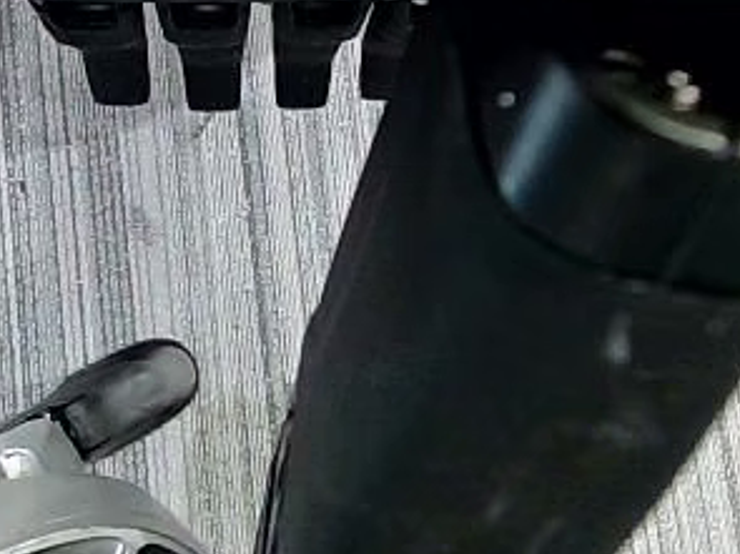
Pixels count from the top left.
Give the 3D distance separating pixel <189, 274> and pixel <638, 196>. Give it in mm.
594 mm
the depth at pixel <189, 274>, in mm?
617 mm
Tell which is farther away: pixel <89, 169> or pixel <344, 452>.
pixel <89, 169>
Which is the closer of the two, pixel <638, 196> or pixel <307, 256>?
pixel <638, 196>
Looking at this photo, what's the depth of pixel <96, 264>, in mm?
595 mm
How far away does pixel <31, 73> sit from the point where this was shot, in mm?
584 mm
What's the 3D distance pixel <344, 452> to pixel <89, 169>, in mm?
585 mm
